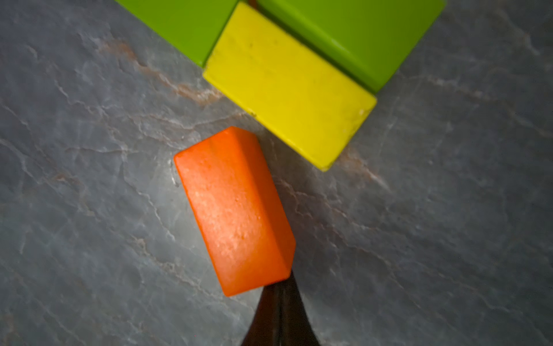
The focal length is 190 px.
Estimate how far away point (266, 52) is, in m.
0.069
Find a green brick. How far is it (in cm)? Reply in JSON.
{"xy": [365, 34], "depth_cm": 6.4}
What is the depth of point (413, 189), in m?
0.093
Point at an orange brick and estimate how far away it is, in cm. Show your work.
Pixel: (221, 167)
Endpoints: (210, 137), (266, 284)
Size in the image = √((266 − 210)² + (284 − 137)²) = 157 px
Actual size ≈ 5.7 cm
Distance from the camera = focal length × actual size / size in the image = 190 × 5.7 / 157 = 6.9 cm
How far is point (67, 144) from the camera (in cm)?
12.4
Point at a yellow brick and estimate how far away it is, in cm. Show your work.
Pixel: (306, 101)
Endpoints: (219, 39), (352, 136)
Size in the image = √((352 − 219)² + (136 − 39)²) = 165 px
Actual size ≈ 5.9 cm
Distance from the camera = focal length × actual size / size in the image = 190 × 5.9 / 165 = 6.8 cm
